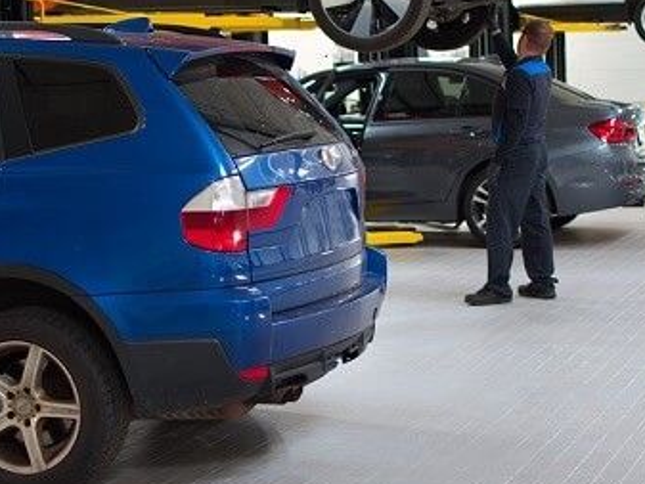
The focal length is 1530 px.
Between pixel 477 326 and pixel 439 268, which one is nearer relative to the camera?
pixel 477 326

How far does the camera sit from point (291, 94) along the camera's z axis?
5.53 meters

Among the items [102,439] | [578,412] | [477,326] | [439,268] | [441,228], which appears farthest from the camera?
[441,228]

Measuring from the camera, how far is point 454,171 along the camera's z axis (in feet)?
37.4

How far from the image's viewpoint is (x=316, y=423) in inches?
238

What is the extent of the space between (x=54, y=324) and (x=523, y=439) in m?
1.88

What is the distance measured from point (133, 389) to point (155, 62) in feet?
3.45

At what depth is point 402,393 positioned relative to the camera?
658cm

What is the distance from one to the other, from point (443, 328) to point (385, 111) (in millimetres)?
3763

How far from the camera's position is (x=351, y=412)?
624cm

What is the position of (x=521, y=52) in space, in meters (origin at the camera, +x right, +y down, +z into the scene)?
(1.17, -1.11, 8.99)

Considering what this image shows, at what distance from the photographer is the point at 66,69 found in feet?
16.6

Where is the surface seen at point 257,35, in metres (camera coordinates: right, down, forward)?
(-0.58, -1.85, 13.66)

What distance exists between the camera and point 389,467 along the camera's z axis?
538 centimetres

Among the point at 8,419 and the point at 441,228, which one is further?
the point at 441,228

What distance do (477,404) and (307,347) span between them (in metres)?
1.54

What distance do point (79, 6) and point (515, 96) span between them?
2.58m

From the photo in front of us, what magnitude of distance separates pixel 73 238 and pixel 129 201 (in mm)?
214

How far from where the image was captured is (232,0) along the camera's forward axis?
881 centimetres

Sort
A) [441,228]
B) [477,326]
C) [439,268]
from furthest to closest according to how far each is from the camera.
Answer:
[441,228], [439,268], [477,326]

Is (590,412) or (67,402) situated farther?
(590,412)

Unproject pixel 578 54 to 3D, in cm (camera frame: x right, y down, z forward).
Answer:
(420, -307, 2505)

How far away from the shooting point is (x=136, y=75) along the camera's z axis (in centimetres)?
491
